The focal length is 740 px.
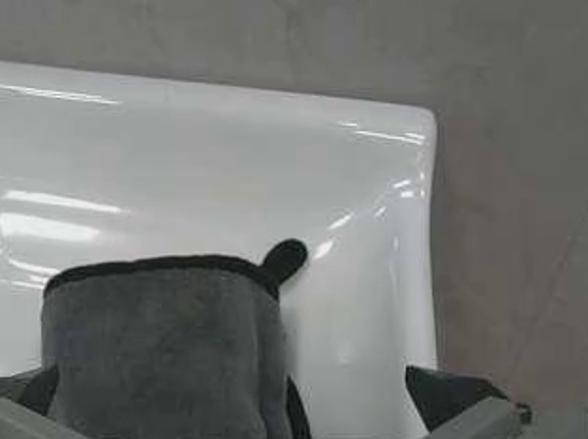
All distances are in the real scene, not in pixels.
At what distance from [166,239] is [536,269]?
20.9cm

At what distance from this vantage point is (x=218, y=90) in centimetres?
35.6

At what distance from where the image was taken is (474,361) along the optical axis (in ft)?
1.579

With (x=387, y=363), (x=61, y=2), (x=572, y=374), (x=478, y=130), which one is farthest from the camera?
(x=572, y=374)

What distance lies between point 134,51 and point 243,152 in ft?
0.240

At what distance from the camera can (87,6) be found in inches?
13.30

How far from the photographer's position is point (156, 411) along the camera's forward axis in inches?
9.58

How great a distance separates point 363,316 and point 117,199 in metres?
0.133

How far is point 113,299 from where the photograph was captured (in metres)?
0.278

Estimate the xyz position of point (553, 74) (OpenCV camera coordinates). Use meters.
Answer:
(0.115, -0.066, 0.347)

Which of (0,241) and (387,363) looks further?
(0,241)

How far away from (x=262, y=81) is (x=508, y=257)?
0.564 ft

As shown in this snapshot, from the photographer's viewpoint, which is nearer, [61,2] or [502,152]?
[61,2]

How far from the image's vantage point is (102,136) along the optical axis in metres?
0.353

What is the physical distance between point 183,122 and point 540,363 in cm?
27.6

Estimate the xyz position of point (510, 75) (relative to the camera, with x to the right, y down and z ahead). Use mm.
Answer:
(97, -66, 349)

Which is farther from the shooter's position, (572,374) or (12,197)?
(572,374)

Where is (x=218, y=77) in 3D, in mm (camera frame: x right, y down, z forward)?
(-38, -70, 359)

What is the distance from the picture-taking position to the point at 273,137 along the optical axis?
35.2 cm

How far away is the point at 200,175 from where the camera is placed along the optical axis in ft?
1.167

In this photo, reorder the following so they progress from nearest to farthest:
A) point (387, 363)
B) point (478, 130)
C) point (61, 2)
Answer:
point (387, 363) < point (61, 2) < point (478, 130)

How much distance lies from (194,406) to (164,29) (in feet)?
0.604

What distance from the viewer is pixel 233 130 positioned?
352 mm
